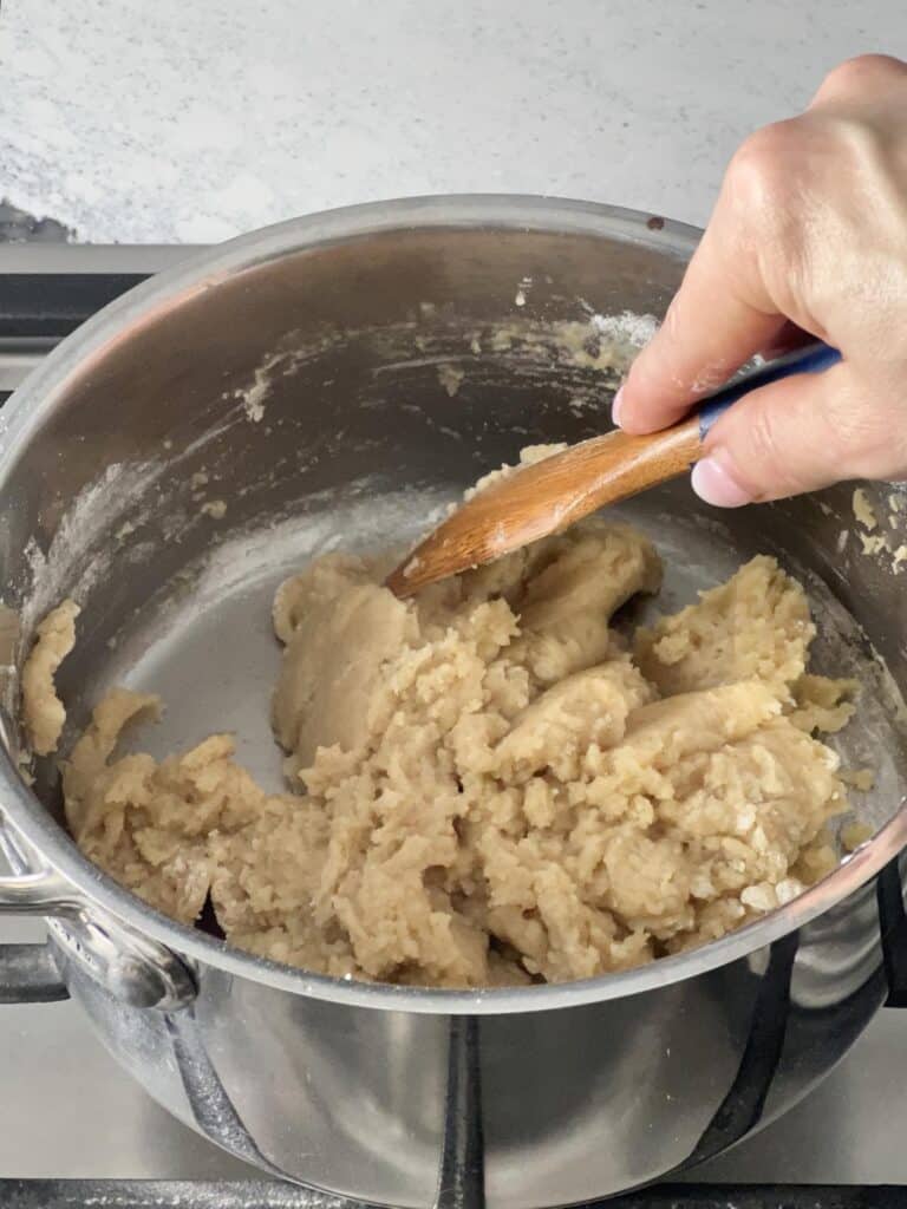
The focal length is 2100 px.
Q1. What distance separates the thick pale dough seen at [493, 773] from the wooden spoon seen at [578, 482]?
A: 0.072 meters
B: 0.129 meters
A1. A

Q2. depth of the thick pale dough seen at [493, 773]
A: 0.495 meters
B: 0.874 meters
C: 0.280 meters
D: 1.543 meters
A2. A

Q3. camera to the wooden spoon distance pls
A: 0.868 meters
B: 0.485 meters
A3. B

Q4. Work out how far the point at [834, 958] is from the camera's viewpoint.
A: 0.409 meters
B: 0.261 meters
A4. A

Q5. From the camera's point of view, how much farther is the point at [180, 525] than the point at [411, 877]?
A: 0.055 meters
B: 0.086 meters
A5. B

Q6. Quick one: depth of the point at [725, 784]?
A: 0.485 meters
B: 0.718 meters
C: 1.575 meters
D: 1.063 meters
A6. A

